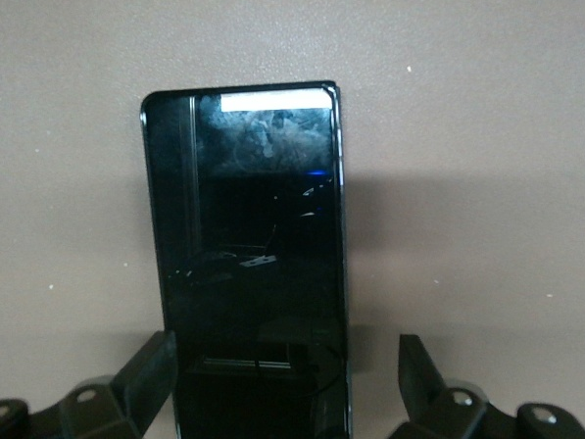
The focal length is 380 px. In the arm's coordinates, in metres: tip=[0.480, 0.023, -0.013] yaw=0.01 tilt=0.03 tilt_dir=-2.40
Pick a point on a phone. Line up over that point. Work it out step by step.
Phone: at (245, 160)
Going straight down, the gripper lands at: (291, 343)
Error right in the image ≈ -0.013 m
Error up in the image ≈ 0.079 m
Image right, in the arm's axes = (cos(yaw), sin(yaw)) = (cos(0.01), sin(0.01)) = (1.000, 0.010)
Image up, in the arm's axes = (-sin(yaw), cos(yaw)) = (-0.010, 1.000)
Move = error right * image right + error up * image up = -0.013 * (1.000, 0.010) + 0.079 * (-0.010, 1.000) = (-0.014, 0.079) m
New position = tip + move = (0.480, 0.023) + (-0.014, 0.079) = (0.466, 0.102) m
Length of the move = sqrt((-0.014)^2 + 0.079^2) = 0.080 m
Lined up to begin with (within 0.02 m)? 0.080 >= 0.02, so no
